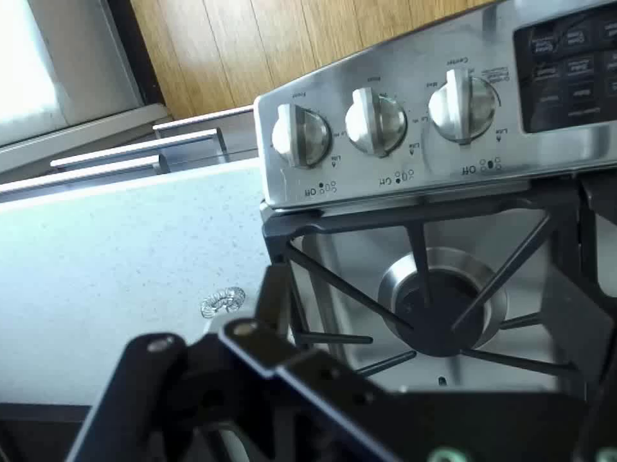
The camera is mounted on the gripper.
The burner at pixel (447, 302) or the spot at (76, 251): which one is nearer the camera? Looks like the burner at pixel (447, 302).
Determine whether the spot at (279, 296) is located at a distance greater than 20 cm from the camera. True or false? false
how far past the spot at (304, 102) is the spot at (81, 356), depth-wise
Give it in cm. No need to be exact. 22 cm, approximately.
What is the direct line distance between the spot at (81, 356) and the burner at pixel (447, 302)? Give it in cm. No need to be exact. Straight line: 48 cm.
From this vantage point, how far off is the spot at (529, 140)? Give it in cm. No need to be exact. Somewhere near 36 cm.
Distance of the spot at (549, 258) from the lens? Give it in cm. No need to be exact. It's roughly 40 cm from the lens.
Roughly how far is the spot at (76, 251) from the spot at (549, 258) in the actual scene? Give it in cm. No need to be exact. 50 cm
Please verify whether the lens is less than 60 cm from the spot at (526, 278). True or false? true
